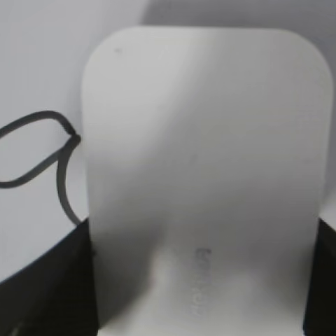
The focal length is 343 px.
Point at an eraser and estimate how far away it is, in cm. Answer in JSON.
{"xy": [208, 160], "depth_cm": 8.6}
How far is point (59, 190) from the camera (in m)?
0.154
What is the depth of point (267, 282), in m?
0.092
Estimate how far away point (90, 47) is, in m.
0.133
